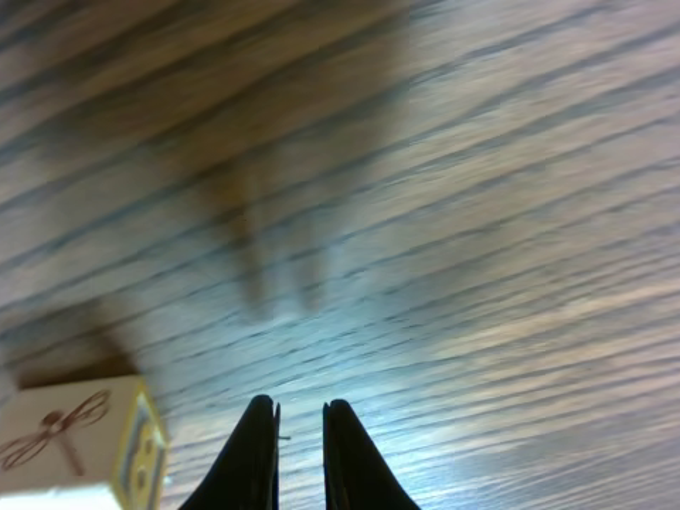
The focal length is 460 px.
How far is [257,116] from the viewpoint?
0.274 feet

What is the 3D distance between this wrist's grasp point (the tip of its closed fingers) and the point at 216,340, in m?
0.031

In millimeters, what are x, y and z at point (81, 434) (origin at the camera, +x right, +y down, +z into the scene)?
(-55, 38, 95)

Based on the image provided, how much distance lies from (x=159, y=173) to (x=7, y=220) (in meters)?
0.032

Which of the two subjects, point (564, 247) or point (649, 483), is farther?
point (649, 483)

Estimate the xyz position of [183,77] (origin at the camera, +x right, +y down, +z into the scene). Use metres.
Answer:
(-0.027, -0.031, 0.078)

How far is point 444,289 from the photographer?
0.366 feet

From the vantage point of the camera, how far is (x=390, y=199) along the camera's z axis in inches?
3.80

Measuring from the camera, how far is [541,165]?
0.098m

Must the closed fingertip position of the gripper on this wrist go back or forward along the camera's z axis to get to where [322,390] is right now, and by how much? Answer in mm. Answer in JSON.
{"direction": "forward", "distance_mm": 28}

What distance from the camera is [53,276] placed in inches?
3.69

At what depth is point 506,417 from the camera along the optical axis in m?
0.141

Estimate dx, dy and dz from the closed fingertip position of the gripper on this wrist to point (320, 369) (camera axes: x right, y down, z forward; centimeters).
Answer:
(0.0, -0.5, 2.4)

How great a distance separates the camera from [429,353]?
12.2cm

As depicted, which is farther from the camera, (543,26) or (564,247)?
(564,247)

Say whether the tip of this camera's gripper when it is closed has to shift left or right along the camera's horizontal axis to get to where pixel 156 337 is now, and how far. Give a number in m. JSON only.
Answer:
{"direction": "left", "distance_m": 0.038}

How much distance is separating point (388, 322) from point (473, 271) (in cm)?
2.4

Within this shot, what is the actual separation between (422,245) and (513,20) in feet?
0.153

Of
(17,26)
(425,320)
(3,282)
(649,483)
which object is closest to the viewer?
(17,26)

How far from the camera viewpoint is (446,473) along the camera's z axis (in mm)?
153

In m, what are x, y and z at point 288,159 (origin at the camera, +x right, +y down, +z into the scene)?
(-0.010, -0.019, 0.089)

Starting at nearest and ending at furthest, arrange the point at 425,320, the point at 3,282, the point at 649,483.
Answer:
the point at 3,282 → the point at 425,320 → the point at 649,483

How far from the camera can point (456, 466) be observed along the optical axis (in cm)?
15.1

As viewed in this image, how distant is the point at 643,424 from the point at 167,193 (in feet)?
0.531

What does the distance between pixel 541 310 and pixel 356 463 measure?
7.3cm

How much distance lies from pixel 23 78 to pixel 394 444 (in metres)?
0.130

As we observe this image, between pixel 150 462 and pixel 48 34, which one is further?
pixel 150 462
